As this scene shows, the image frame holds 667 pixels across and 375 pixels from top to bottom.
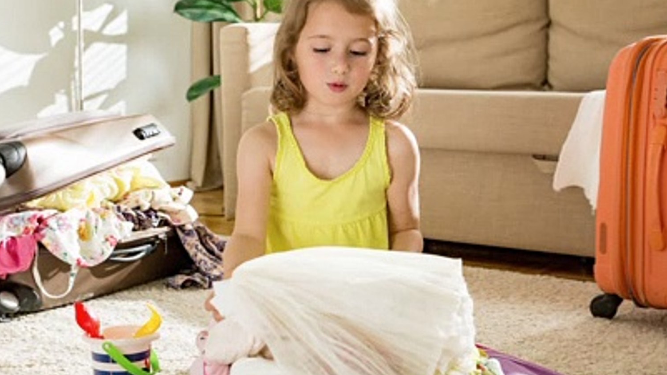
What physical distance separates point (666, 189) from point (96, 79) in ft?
7.89

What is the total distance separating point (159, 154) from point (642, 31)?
1.89 m

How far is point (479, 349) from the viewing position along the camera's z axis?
1455 mm

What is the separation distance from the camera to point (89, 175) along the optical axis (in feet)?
7.41

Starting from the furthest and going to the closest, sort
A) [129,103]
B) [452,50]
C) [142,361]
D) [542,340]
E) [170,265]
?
[129,103], [452,50], [170,265], [542,340], [142,361]

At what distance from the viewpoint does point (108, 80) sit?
393cm

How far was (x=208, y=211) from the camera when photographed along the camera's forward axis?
145 inches

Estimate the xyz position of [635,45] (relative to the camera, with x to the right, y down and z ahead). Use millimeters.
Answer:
(547, -257, 2038)

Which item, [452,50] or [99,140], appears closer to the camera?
[99,140]

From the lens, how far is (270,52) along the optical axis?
330 centimetres

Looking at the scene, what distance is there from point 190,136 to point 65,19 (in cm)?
76

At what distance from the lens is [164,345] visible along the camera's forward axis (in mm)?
1940

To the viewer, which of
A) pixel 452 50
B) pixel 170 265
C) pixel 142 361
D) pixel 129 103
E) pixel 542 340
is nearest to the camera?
pixel 142 361

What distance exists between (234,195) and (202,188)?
919 mm

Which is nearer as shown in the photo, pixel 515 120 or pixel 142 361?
pixel 142 361

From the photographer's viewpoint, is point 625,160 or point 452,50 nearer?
point 625,160

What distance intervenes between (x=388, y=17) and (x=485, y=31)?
166 cm

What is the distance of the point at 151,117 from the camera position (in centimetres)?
255

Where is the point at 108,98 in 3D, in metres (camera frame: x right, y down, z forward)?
(-0.80, -0.32, 3.94)

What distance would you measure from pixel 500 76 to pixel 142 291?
1328mm

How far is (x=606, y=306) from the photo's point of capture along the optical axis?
215 cm

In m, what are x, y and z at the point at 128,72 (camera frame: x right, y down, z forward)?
(-0.74, -0.42, 4.01)

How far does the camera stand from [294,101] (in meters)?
1.68
